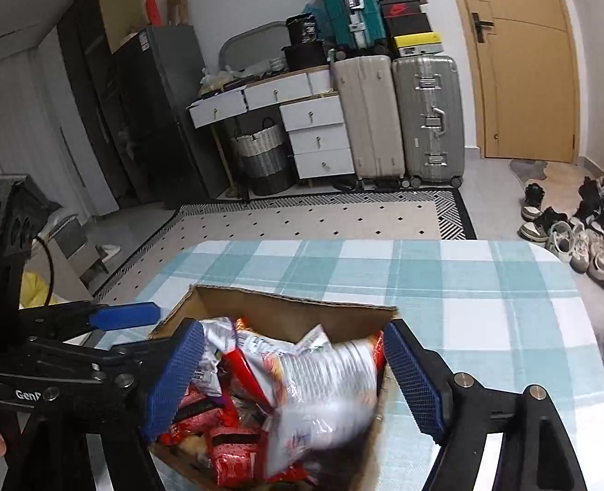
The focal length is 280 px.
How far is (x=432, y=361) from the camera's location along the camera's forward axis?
0.081 m

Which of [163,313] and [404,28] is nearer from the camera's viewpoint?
[163,313]

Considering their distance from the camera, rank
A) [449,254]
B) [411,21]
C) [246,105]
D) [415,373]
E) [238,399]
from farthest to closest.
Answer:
[246,105] → [411,21] → [449,254] → [238,399] → [415,373]

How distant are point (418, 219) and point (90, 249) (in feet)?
6.172

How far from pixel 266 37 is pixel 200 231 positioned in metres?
1.382

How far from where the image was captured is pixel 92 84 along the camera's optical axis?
1.599m

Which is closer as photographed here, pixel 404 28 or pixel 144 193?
pixel 404 28

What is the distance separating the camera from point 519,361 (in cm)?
19.9

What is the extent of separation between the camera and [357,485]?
96mm

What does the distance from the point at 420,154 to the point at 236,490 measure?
1.562 m

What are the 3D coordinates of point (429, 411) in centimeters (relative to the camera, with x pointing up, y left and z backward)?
(-4.8, -3.8, -6.7)

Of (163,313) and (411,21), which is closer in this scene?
(163,313)

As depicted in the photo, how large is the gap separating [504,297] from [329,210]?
1.265 meters

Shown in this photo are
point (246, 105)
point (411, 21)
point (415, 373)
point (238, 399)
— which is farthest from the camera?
point (246, 105)

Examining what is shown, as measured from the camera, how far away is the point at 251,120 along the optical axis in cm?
195.1

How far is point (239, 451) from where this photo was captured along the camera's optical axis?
16.3 centimetres

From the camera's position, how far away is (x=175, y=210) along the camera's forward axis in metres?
2.106

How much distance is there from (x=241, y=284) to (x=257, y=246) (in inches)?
3.86

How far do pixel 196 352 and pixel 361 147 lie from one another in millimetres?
1551

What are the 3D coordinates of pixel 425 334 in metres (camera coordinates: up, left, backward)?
(-0.092, -0.129, -0.264)

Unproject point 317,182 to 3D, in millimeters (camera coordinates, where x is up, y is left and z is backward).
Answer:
(414, -103, -1842)

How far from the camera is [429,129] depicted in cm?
127.3

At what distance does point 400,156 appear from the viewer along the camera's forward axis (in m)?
1.439
